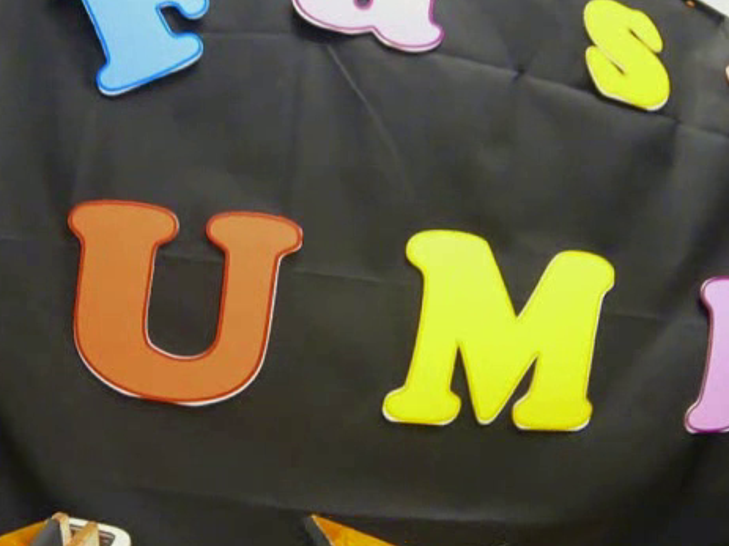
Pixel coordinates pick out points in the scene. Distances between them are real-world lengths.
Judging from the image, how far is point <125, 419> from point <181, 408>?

roughly 83 mm

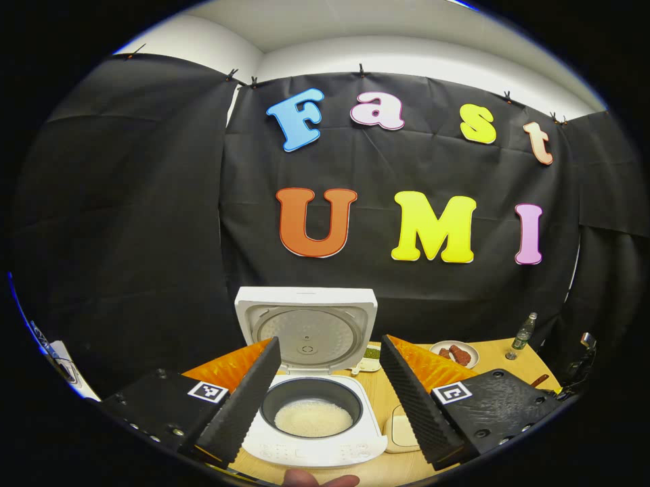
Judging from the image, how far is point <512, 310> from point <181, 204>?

roughly 1432 mm

